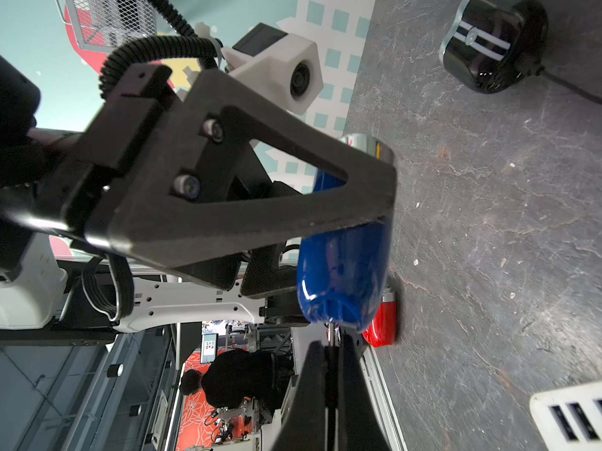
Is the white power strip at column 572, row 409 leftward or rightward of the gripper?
right
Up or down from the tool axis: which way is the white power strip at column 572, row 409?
down
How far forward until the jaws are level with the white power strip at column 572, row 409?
about 6 mm
